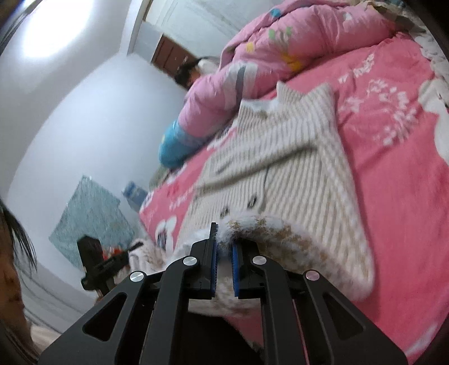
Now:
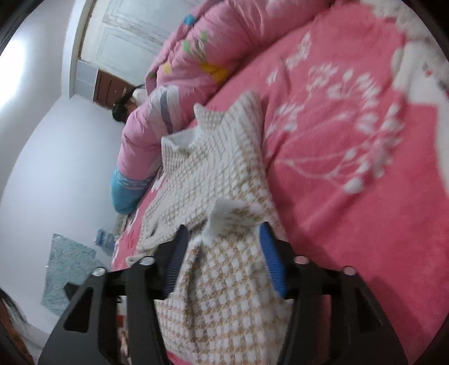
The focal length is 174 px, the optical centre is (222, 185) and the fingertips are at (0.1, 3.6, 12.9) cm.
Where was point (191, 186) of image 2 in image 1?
[273, 134]
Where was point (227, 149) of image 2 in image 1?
[311, 113]
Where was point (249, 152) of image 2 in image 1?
[329, 116]
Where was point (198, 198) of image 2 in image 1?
[280, 141]
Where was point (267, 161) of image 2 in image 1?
[339, 124]
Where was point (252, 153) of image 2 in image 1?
[331, 117]
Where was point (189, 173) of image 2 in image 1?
[268, 128]
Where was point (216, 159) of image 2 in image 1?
[299, 119]
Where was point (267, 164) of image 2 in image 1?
[339, 126]
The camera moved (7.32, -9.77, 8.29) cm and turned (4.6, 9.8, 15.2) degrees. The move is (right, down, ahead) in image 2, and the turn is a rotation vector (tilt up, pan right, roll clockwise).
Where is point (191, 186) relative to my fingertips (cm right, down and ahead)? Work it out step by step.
Same point in image 1: (273, 134)
Lens distortion: too large to triangulate
Estimated depth ≈ 29.2 cm
Right of the camera ≈ -5.4 cm
Down from the camera ≈ 0.2 cm
Offset = (right, down, depth) − fingertips = (-5.4, 0.2, 29.2) − (0.1, 3.6, 12.9) = (-5.5, -3.4, 16.3) cm
Between the fingers? no
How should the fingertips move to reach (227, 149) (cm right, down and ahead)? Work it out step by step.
Same point in image 1: (311, 113)
Lens distortion: too large to triangulate
Estimated depth ≈ 23.0 cm
Right of the camera = (x − centre x) × depth / focal length = (227 − 222) × 23.0 / 174 = 0.7 cm
Down from the camera = (y − centre y) × depth / focal length = (149 − 185) × 23.0 / 174 = -4.8 cm
Offset = (right, down, depth) − fingertips = (0.7, -4.8, 23.0) − (0.1, 3.6, 12.9) = (0.6, -8.4, 10.1) cm
Between the fingers? no
